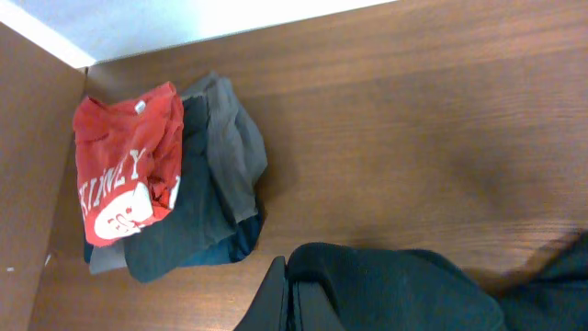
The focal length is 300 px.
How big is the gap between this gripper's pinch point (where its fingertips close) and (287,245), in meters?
0.353

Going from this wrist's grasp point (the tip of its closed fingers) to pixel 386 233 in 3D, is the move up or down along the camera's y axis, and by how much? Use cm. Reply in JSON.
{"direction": "down", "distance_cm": 5.9}

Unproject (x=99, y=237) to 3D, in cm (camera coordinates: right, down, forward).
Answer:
(-25.0, 9.2, 37.7)

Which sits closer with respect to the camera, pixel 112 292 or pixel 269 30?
pixel 112 292

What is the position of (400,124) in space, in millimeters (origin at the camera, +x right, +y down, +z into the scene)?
(157, -62, 447)

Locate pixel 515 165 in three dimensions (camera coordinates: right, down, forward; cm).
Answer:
(29.1, 0.0, 38.9)

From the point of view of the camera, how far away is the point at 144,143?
35.6cm

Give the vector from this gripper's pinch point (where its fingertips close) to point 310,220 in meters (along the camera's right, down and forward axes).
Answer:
(0.023, 0.046, 0.346)

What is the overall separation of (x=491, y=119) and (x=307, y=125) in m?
0.265

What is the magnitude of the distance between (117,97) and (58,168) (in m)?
0.182

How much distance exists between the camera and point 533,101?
40.7cm

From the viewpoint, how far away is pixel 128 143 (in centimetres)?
37.2

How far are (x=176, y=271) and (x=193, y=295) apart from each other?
48mm

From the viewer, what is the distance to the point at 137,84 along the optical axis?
2.034 feet

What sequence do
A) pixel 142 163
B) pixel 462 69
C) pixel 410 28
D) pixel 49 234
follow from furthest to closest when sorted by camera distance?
pixel 49 234 → pixel 410 28 → pixel 462 69 → pixel 142 163

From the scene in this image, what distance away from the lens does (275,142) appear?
0.494 meters

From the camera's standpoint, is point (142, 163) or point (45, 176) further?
point (45, 176)

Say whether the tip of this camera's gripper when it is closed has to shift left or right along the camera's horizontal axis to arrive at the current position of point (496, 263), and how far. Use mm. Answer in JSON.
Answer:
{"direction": "right", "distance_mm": 249}

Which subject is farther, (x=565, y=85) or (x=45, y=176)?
(x=45, y=176)

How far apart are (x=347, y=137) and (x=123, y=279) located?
43.7 cm

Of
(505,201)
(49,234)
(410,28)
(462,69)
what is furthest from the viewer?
(49,234)

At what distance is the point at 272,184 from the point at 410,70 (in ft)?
0.924

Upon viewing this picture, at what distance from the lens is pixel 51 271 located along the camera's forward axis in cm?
53.8

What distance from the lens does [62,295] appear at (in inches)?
20.31

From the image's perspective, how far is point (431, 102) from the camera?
44.4 centimetres

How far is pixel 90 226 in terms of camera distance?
37.1cm

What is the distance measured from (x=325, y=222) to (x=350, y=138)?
0.442ft
